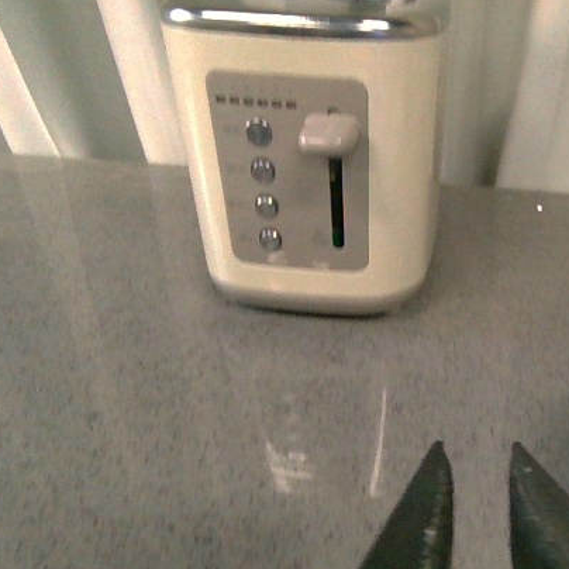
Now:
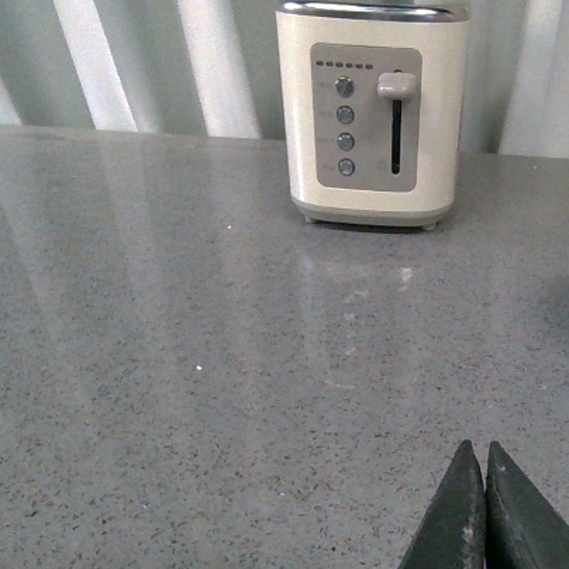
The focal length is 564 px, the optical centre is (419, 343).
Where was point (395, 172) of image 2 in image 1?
[338, 246]
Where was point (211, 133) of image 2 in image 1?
[150, 158]
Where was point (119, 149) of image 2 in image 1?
[31, 182]
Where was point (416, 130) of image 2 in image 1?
[363, 192]
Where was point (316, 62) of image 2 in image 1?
[215, 98]
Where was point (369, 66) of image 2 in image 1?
[291, 105]
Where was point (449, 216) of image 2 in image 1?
[421, 293]
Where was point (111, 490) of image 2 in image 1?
out of view
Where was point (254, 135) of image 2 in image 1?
hidden
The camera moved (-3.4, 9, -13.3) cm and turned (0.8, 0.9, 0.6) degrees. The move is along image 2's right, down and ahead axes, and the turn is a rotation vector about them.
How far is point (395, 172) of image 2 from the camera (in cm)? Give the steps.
Same point in image 1: (338, 246)
Lens distortion: small
Corrected for the turn = (338, 246) rotated by (-0.8, -0.9, -0.6) degrees = (328, 255)
Disparity in y = 255 − 172 = 83 px
Pixels from centre = 255 − 343 = -88 px
Depth = (focal length × move down − pixels from centre × move ahead) ÷ disparity = (564 × 9 − (-88) × (-13.3)) ÷ 83 = (5076 − 1170.4) ÷ 83 = 3905.6 ÷ 83 = 47.1 cm
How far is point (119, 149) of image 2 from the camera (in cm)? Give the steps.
Same point in image 1: (31, 182)
Lens distortion: small
Corrected for the turn = (31, 182) rotated by (-0.8, -0.9, -0.6) degrees = (18, 193)
Disparity in x = 18 − 119 = -101 px
Pixels from centre = 18 − 419 = -401 px
Depth = (focal length × move right − pixels from centre × move ahead) ÷ disparity = (564 × (-3.4) − (-401) × (-13.3)) ÷ (-101) = (-1917.6 − 5333.3) ÷ (-101) = -7250.9 ÷ (-101) = 71.8 cm
